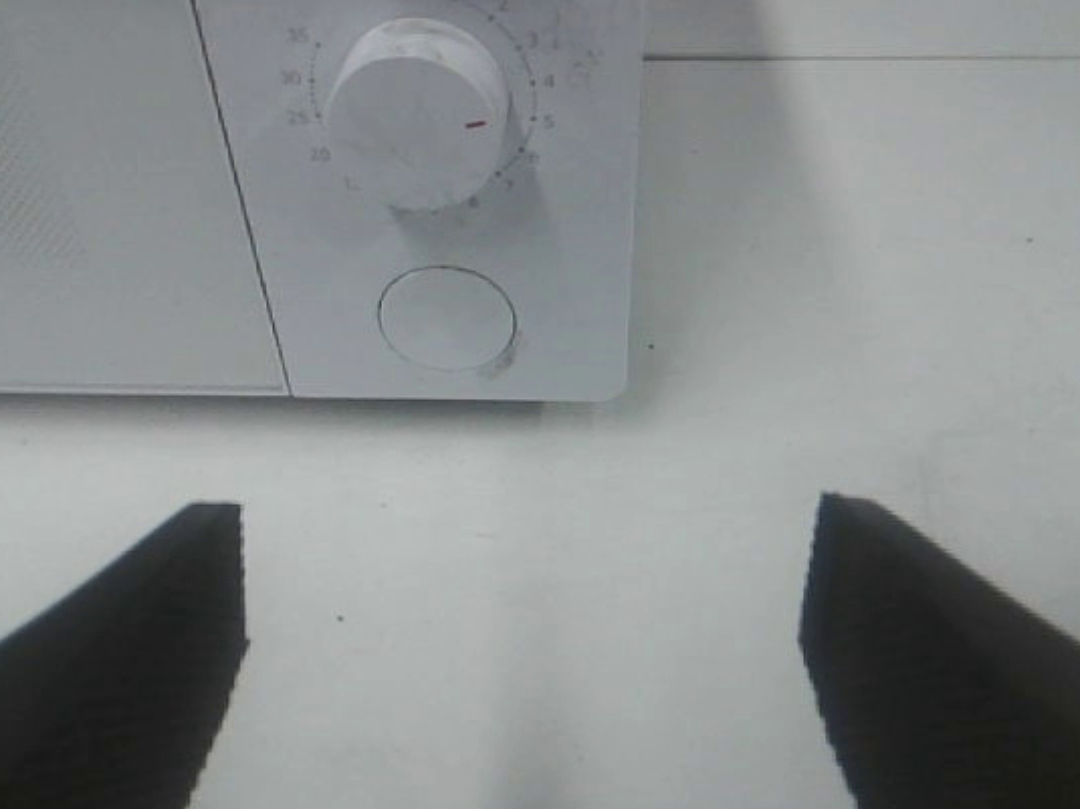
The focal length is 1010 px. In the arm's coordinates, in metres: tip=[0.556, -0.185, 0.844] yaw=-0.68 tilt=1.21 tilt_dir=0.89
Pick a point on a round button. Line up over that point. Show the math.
Round button: at (447, 315)
Going straight down, the gripper lands: below the picture
Offset right in the picture ≈ -0.017 m
Offset up in the picture ≈ 0.121 m
Picture right, in the arm's axes = (cos(yaw), sin(yaw)) = (cos(-0.68), sin(-0.68)) = (0.778, -0.629)
Picture up, in the arm's axes = (-sin(yaw), cos(yaw)) = (0.629, 0.778)
Move = offset right × picture right + offset up × picture up = -0.017 × (0.778, -0.629) + 0.121 × (0.629, 0.778) = (0.063, 0.105) m
New position = tip + move = (0.556, -0.185) + (0.063, 0.105) = (0.619, -0.080) m
Length of the move = √(0.063² + 0.105²) = 0.122 m
Lined up already (within 0.02 m)? 0.122 ≥ 0.02, so no
